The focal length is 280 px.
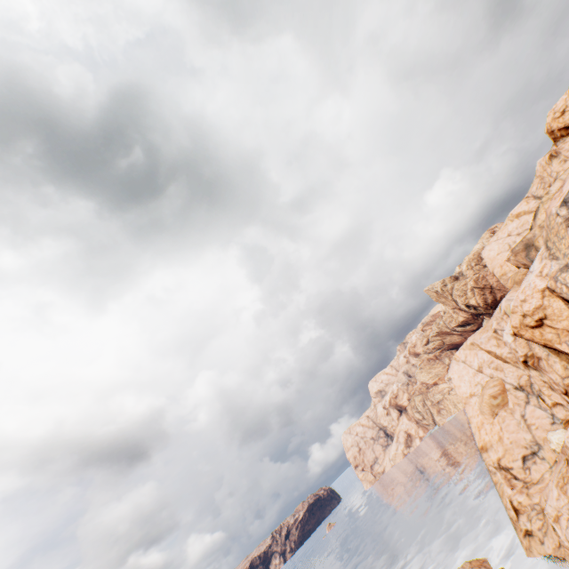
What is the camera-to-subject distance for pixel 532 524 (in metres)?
33.5

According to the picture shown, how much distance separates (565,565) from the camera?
2838 cm

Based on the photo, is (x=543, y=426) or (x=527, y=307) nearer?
(x=527, y=307)

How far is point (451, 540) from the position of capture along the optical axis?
48.3m

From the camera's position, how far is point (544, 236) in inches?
992

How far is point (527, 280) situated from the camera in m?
25.8

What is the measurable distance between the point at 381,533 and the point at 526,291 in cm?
8454

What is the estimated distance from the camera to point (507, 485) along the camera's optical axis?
124 feet

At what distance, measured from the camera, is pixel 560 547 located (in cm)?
2995

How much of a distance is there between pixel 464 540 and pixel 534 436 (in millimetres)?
22955

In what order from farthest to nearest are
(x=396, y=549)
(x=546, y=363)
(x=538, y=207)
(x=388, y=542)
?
(x=388, y=542) → (x=396, y=549) → (x=538, y=207) → (x=546, y=363)

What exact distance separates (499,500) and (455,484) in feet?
71.9

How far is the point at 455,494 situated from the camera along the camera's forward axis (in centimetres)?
6131

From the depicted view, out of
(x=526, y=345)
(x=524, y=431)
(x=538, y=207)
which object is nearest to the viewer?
(x=526, y=345)

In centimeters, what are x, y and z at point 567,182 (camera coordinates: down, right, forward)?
(-825, 2294, 2305)

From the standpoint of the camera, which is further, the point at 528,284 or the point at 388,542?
the point at 388,542

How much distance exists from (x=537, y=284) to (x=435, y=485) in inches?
2977

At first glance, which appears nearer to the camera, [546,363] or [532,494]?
[546,363]

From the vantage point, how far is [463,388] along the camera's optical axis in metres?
47.0

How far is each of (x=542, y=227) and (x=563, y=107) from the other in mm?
18334

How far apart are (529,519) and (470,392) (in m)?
16.0

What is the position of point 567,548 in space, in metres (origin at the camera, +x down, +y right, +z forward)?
(22.60, 24.28, 24.39)

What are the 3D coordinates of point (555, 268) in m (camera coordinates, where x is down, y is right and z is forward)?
(-1.34, 21.98, 23.09)
